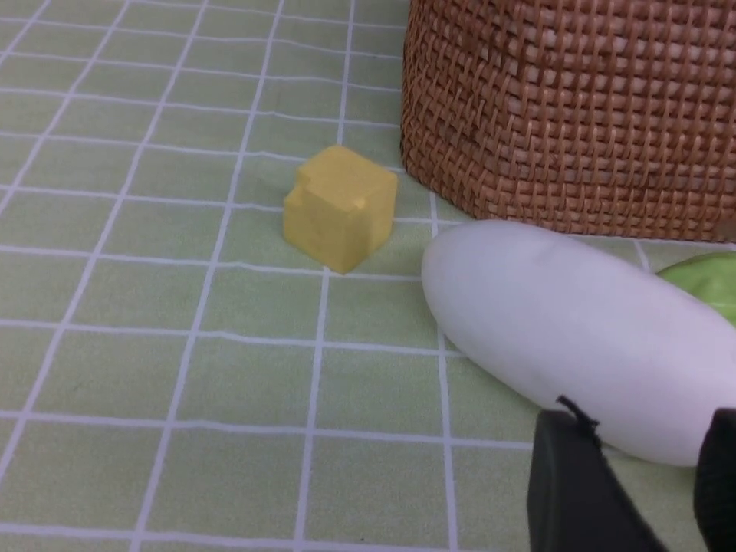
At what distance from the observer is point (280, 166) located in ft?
1.110

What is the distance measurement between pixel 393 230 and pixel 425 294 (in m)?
0.059

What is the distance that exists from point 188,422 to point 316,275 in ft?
0.272

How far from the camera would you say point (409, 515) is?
0.215m

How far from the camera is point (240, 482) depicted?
218 mm

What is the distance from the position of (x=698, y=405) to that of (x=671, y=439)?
0.045ft

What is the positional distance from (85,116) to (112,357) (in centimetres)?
16.1

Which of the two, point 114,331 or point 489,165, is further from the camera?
point 489,165

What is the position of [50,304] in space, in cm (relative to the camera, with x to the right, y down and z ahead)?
(-12.0, 1.1, 26.4)

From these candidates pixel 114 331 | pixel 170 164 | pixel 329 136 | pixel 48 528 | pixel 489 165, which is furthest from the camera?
pixel 329 136

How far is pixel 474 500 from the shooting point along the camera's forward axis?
8.66 inches

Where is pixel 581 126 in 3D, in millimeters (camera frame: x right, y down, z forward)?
(85, -60, 277)

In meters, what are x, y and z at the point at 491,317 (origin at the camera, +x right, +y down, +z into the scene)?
(0.040, 0.014, 0.227)

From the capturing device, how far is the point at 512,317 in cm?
22.2

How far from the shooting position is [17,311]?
0.260 m

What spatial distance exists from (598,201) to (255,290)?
15.2 centimetres

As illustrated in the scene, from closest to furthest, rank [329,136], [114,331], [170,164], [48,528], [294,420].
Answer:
[48,528] < [294,420] < [114,331] < [170,164] < [329,136]

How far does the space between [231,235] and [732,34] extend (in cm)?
20.9

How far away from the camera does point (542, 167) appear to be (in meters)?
0.291

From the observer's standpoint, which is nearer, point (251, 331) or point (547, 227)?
point (251, 331)

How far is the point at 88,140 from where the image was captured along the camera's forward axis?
0.340 metres

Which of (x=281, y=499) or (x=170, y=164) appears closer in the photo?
(x=281, y=499)

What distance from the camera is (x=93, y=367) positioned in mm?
245
